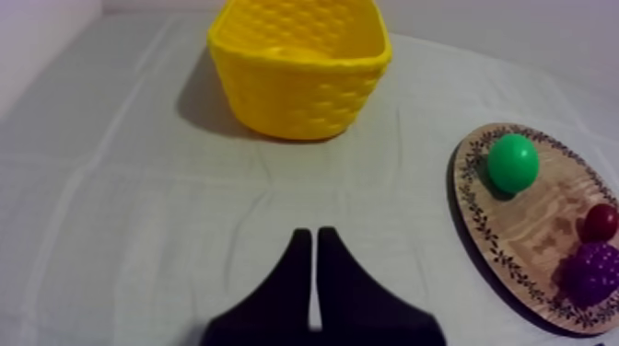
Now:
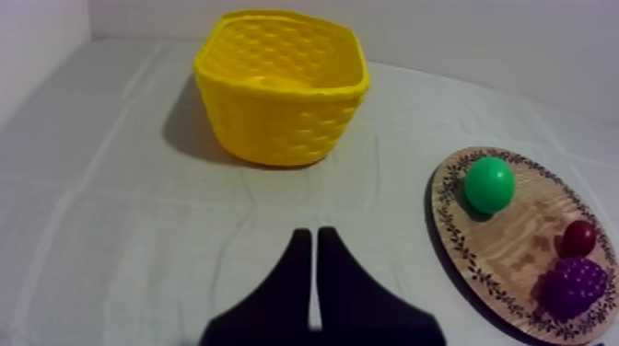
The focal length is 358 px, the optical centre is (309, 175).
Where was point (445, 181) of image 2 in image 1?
[467, 158]
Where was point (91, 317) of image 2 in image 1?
[102, 299]
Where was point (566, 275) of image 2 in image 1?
[588, 261]
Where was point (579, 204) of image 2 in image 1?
[602, 187]
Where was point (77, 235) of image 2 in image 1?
[88, 214]
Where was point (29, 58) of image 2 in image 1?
[37, 35]
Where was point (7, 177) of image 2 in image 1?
[17, 157]
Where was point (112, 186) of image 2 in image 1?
[124, 163]
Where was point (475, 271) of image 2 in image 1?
[497, 253]
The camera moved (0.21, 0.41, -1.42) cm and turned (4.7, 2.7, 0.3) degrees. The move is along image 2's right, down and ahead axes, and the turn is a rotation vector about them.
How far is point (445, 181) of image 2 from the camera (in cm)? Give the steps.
Same point in image 1: (467, 158)
Lens distortion: too large to triangulate
Estimated depth ~ 42.8 cm
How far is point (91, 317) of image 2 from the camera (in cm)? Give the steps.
Same point in image 1: (102, 299)
Lens distortion: too large to triangulate
Estimated depth ~ 24.1 cm
